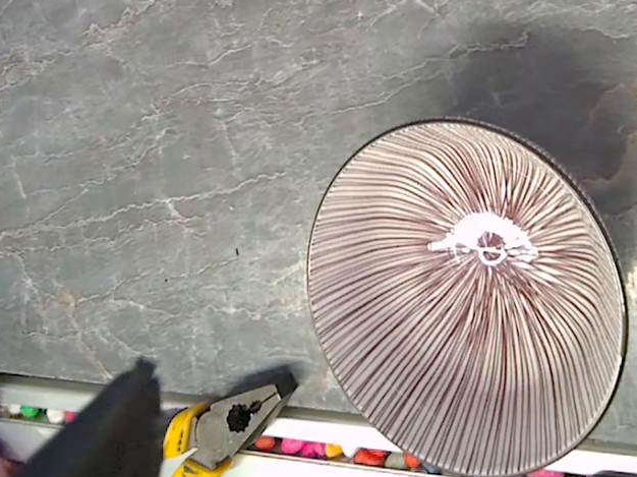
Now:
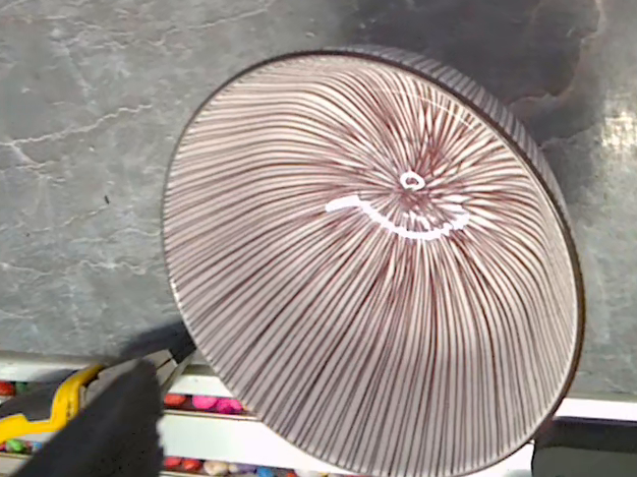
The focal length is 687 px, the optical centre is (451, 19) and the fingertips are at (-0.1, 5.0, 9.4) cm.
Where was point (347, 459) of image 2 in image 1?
[424, 474]
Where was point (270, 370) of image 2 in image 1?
[366, 391]
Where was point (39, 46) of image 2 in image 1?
[203, 122]
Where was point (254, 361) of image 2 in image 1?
[355, 382]
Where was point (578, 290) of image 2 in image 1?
[624, 337]
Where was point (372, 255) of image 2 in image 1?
[457, 302]
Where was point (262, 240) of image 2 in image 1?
[374, 276]
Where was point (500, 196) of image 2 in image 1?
[563, 254]
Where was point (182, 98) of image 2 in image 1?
[311, 168]
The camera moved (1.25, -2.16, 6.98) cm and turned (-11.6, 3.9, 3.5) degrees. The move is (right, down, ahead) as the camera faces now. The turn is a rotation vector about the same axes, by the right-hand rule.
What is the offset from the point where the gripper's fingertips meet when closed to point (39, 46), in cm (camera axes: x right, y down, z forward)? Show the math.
Match in image 1: (203, 122)
Lens distortion: small
With the camera's turn undone = (203, 122) rotated by (11.6, -3.9, -3.5) degrees = (155, 0)
Parallax in x = 155 - 39 = 116 px
Pixels from centre = 155 - 451 = -296 px
Depth = (focal length * move right - pixels from centre * move ahead) / parallax = (687 * 1.25 - (-296) * 6.98) / 116 = (858.75 - (-2066.08)) / 116 = 2924.83 / 116 = 25.2 cm
Right of the camera ≈ -15.2 cm
Down from the camera ≈ 0.9 cm
From the fingertips = (right, down, depth) - fingertips = (-15.2, 0.9, 25.2) - (-0.1, 5.0, 9.4) = (-15.1, -4.1, 15.8) cm
Between the fingers? no
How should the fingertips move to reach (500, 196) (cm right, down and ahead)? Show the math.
Match in image 1: (563, 254)
Lens distortion: small
With the camera's turn undone = (563, 254) rotated by (11.6, -3.9, -3.5) degrees = (521, 100)
Parallax in y = 100 - 196 = -96 px
Pixels from centre = 100 - 19 = 81 px
Depth = (focal length * move down - pixels from centre * move ahead) / parallax = (687 * (-2.16) - 81 * 6.98) / (-96) = (-1483.92 - 565.38) / (-96) = -2049.3 / (-96) = 21.3 cm
Right of the camera ≈ 1.5 cm
Down from the camera ≈ 5.1 cm
From the fingertips = (right, down, depth) - fingertips = (1.5, 5.1, 21.3) - (-0.1, 5.0, 9.4) = (1.6, 0.1, 11.9) cm
Between the fingers? no
